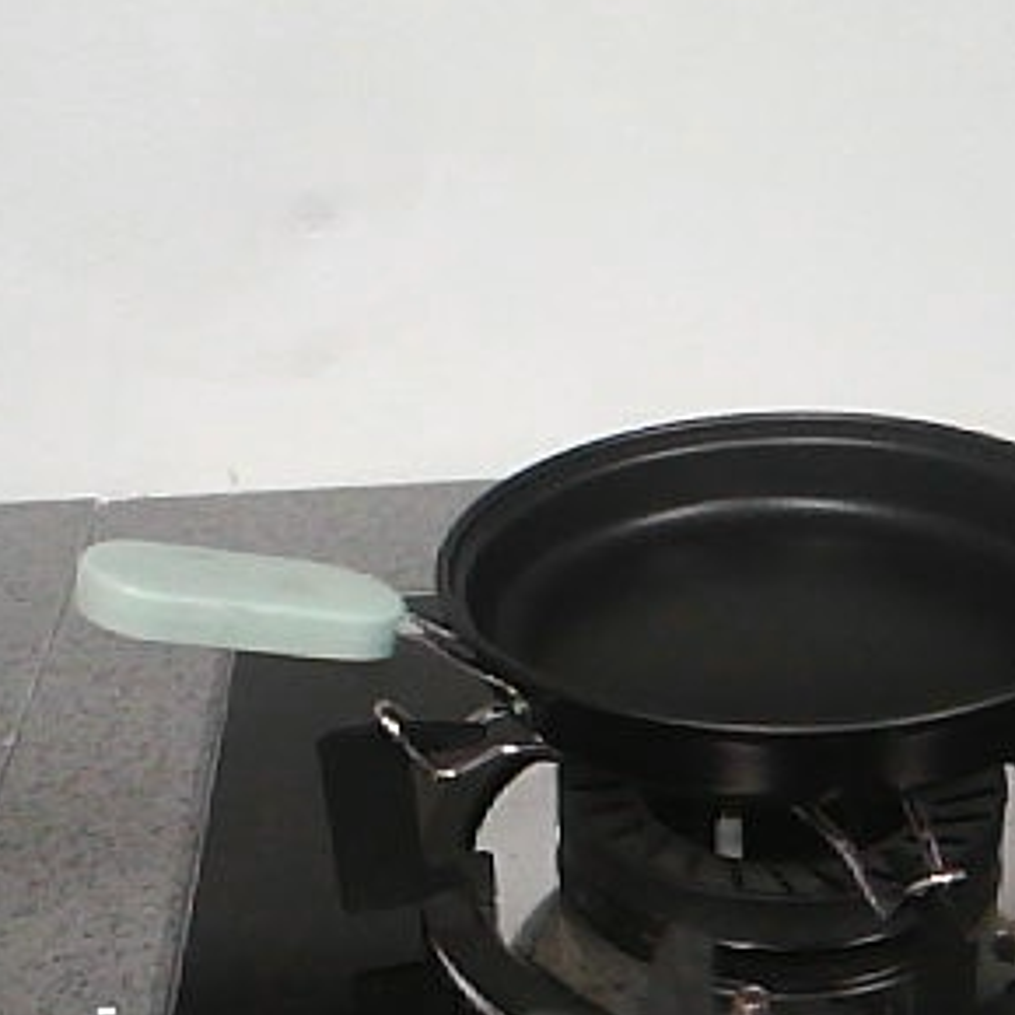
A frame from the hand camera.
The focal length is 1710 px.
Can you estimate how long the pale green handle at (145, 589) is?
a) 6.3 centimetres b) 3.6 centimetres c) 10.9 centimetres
a
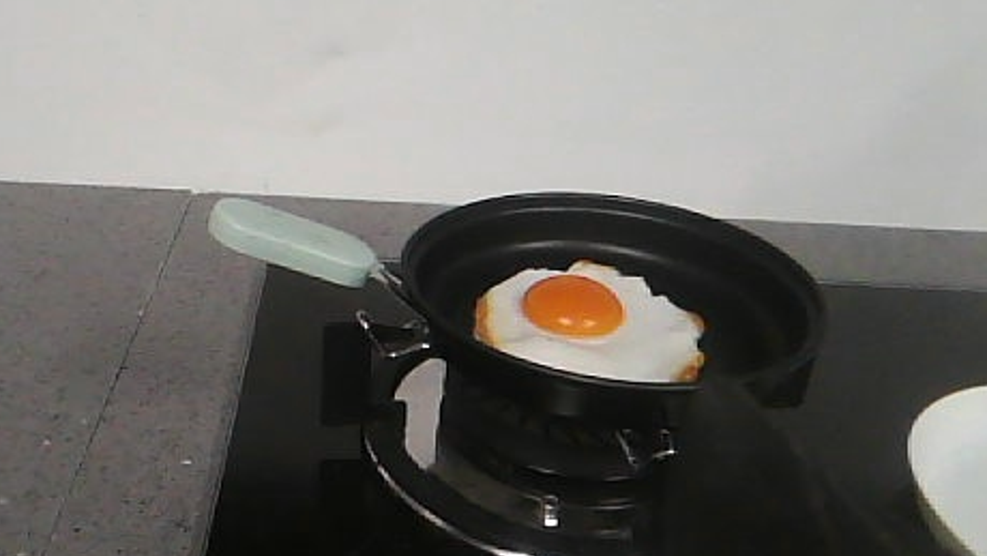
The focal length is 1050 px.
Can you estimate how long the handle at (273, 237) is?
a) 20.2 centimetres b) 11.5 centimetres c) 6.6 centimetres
c
